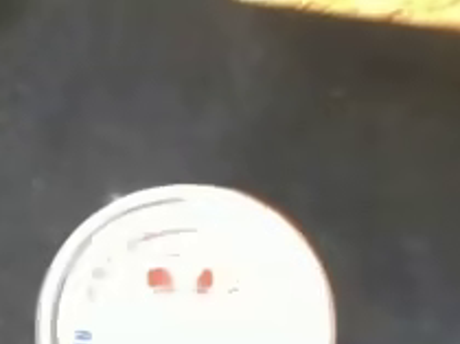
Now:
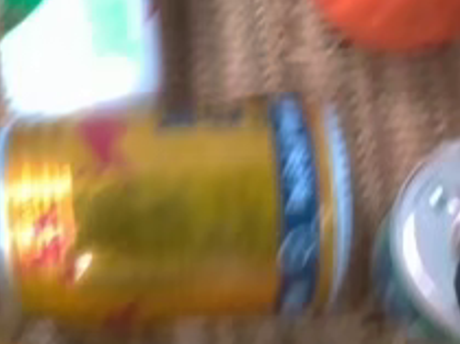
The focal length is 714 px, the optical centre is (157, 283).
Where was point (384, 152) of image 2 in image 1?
out of view
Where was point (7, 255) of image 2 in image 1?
out of view
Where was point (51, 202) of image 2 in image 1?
out of view
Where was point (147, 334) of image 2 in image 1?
out of view
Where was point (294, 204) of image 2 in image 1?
out of view
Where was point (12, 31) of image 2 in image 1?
out of view
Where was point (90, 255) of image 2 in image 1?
out of view
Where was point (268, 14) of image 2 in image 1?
out of view
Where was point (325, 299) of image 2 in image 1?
out of view
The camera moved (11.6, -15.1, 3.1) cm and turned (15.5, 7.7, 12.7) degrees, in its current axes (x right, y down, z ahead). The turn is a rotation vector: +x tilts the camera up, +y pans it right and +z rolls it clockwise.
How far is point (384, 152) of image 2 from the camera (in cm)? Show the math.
Match in image 1: out of view, so can't triangulate
Depth by eye ≈ 25.8 cm
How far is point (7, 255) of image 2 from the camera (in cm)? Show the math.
Match in image 1: out of view, so can't triangulate
Depth by eye ≈ 18.9 cm
